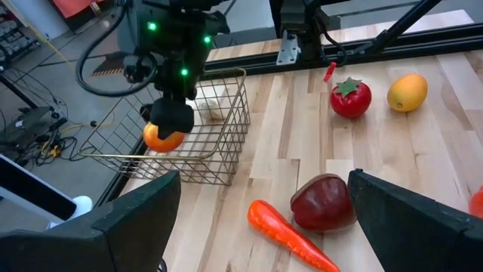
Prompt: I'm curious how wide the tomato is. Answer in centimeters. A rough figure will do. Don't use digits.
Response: Seven centimetres.

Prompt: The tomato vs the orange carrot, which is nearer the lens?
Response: The orange carrot.

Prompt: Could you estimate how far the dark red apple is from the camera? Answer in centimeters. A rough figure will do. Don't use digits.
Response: Thirty centimetres.

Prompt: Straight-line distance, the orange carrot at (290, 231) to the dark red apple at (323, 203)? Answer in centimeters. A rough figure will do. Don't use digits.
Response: Six centimetres.

